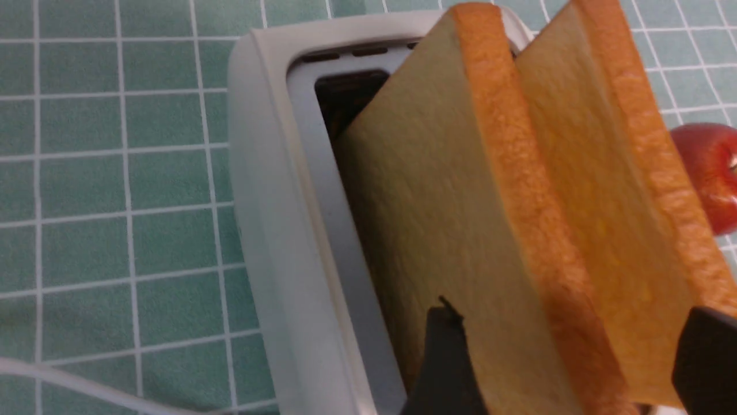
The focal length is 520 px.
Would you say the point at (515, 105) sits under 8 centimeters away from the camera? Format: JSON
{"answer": false}
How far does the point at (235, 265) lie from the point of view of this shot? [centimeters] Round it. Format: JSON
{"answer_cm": 31}
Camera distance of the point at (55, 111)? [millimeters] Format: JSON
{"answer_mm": 313}
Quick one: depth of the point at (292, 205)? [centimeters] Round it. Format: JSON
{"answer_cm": 17}
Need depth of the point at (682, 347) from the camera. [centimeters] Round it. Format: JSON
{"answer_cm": 12}
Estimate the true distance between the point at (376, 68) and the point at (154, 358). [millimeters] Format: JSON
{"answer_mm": 198}
